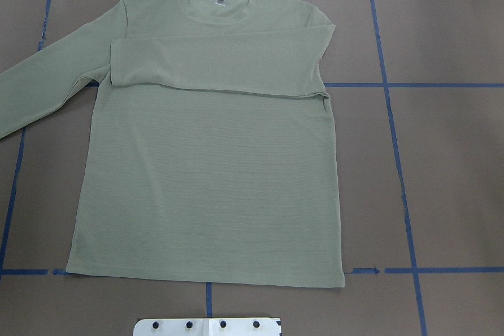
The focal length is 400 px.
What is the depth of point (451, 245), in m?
0.785
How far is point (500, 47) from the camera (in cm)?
93.9
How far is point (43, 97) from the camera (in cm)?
88.3
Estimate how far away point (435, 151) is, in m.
0.851
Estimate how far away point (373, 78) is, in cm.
90.8
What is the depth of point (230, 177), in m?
0.822
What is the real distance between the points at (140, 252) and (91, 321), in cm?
14.7
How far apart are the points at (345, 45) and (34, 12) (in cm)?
75.8
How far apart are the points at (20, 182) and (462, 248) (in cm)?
90.4
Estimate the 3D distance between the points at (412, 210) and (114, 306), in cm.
61.3
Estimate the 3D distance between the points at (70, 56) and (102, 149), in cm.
25.1
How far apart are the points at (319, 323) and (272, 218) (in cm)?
20.6
